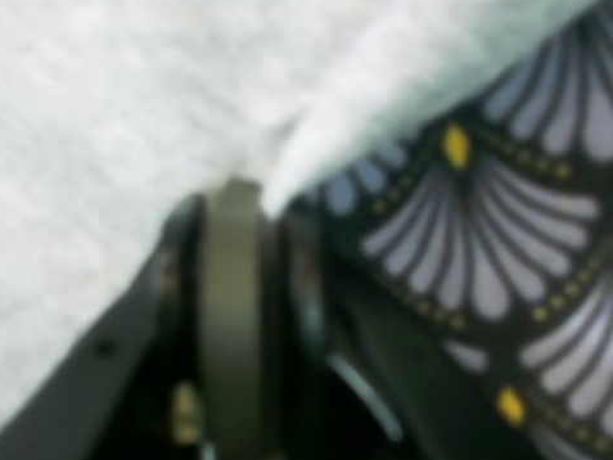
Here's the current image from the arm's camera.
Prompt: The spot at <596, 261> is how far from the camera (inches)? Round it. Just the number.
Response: 4

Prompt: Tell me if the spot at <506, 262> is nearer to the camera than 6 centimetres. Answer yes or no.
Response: No.

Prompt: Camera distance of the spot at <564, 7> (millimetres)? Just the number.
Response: 95

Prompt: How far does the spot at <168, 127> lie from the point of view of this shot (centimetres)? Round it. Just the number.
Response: 12

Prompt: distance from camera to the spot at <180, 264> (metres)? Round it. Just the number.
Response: 0.10

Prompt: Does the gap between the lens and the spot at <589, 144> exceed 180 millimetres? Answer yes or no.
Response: No.

